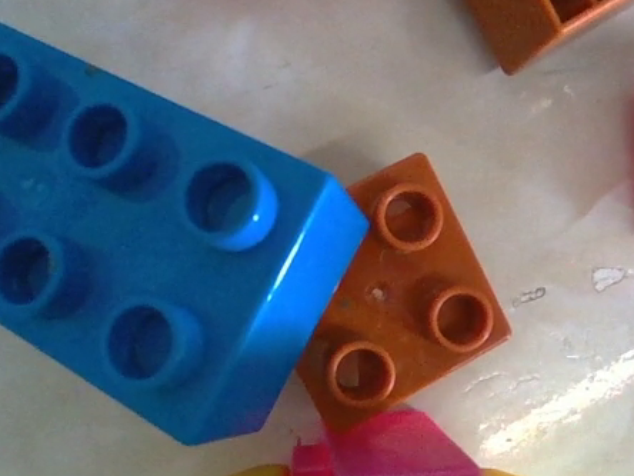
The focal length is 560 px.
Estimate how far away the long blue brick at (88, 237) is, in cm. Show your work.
True span ≈ 3.0 cm
Edge pixels: (38, 348), (154, 94)
Apparent span = √((154 − 38)² + (348 − 94)²) = 279 px
Distance = focal length × true span ÷ apparent span = 560 × 3.0 ÷ 279 = 6.0 cm
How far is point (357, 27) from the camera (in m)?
0.10
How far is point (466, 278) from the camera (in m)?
0.08
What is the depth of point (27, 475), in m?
0.09
